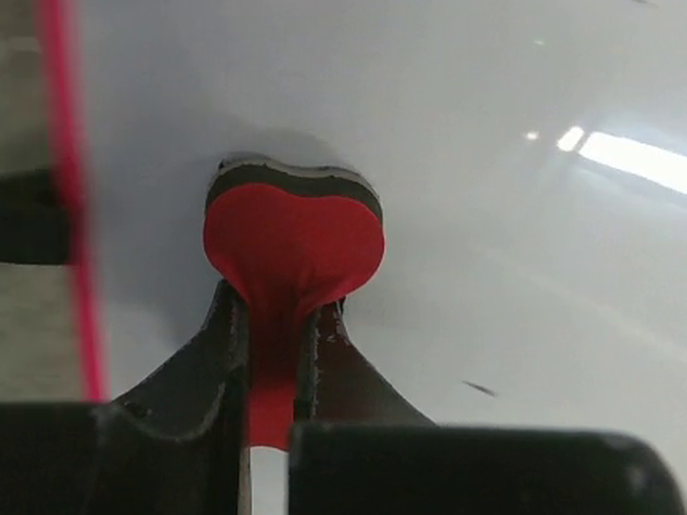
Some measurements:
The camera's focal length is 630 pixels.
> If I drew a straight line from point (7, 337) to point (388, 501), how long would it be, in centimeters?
17.4 cm
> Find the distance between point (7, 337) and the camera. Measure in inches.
6.9 in
